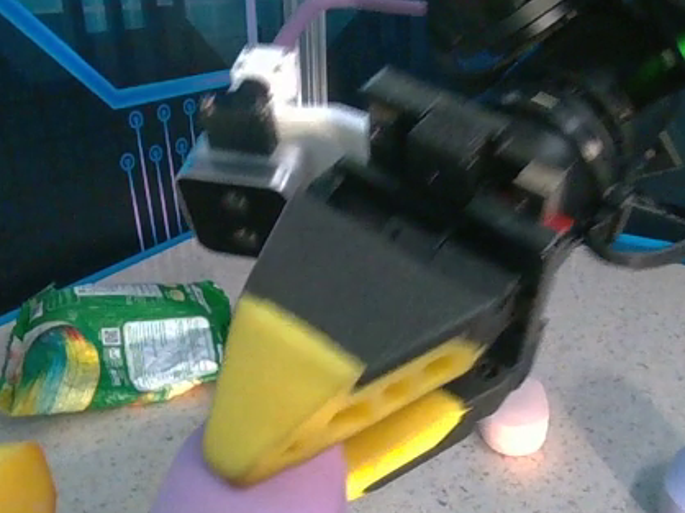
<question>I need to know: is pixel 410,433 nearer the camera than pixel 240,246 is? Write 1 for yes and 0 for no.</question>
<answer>1</answer>
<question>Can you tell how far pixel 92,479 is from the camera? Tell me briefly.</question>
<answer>Looking through the camera, pixel 92,479 is about 0.358 metres away.</answer>
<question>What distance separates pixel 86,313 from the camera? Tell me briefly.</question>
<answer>The distance between the lens and pixel 86,313 is 0.437 metres.</answer>
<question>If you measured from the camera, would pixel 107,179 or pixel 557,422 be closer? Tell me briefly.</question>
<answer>Comparing pixel 107,179 and pixel 557,422, the smaller distance from the camera belongs to pixel 557,422.</answer>
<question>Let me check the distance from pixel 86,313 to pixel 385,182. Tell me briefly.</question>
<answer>The real-world distance between pixel 86,313 and pixel 385,182 is approximately 0.329 metres.</answer>
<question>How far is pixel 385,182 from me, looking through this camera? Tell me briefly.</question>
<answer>Measured from the camera, pixel 385,182 is 0.172 metres away.</answer>
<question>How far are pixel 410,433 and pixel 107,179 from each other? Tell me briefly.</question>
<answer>In the real scene, pixel 410,433 and pixel 107,179 are separated by 0.531 metres, point to point.</answer>
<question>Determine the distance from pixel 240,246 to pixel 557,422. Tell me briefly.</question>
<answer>Between pixel 240,246 and pixel 557,422, the distance is 0.259 metres.</answer>
